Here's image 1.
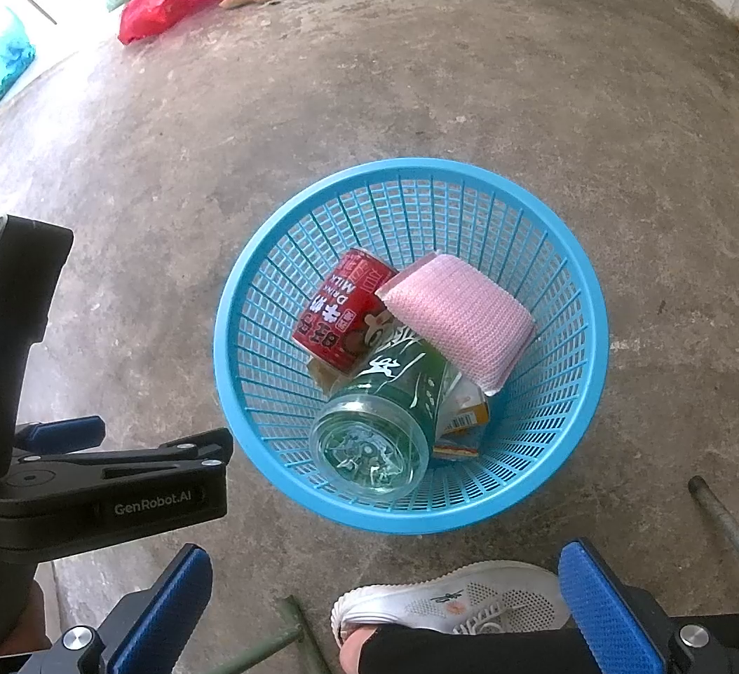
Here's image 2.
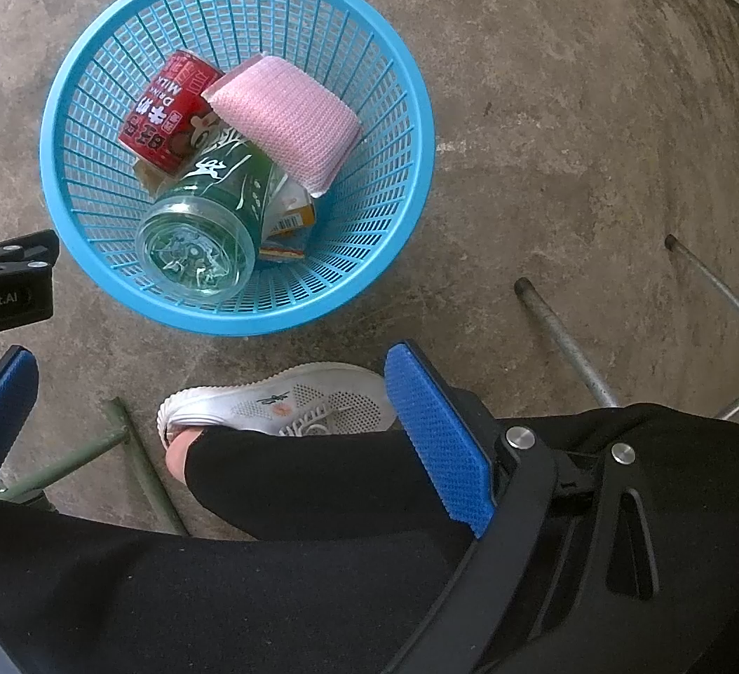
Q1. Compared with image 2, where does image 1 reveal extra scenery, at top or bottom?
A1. top

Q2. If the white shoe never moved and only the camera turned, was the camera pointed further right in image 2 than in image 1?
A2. yes

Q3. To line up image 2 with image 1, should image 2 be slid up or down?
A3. down

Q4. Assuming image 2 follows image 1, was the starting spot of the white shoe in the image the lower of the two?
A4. yes

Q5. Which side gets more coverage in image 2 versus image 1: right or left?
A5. right

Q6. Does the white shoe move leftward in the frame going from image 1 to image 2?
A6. yes

